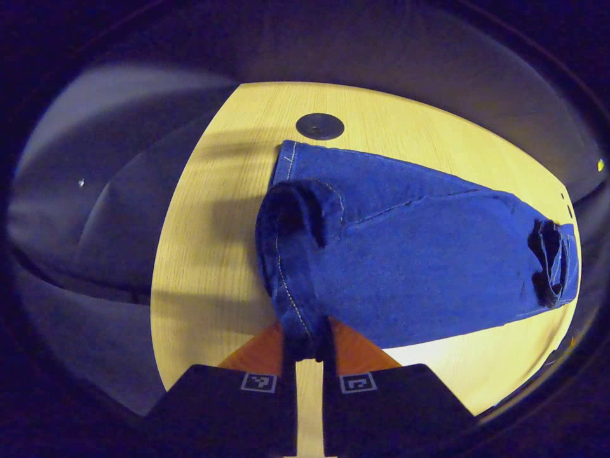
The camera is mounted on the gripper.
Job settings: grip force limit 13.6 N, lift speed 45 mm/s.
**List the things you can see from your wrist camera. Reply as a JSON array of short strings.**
["blue denim garment", "light wooden table", "round black disc on the table", "gripper fingers with square markers", "dark surroundings"]

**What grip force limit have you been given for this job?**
13.6 N

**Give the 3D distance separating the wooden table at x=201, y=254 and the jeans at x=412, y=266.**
184mm

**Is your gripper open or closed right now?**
Nearly closed, pinching the fabric

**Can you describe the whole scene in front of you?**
A blue denim garment lies across a light wooden table, and my gripper is holding up one folded edge of it. A round black disc sits on the table beyond the fabric. The area around the table is dark.

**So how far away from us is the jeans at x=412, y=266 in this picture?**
152mm

